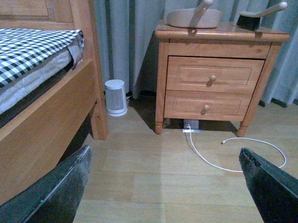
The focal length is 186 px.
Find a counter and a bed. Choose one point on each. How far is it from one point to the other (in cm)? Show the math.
Counter: at (219, 50), depth ≈ 69.9 cm
Bed: at (47, 120), depth ≈ 41.3 cm
Gap across the image ≈ 55.5 cm
Depth gap = 69.9 - 41.3 = 28.6 cm
Total distance = sqrt(gap across the image^2 + depth gap^2) = sqrt(55.5^2 + 28.6^2) = 62.4 cm
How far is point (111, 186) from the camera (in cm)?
69.7
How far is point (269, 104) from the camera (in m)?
1.191
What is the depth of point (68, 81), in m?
0.504
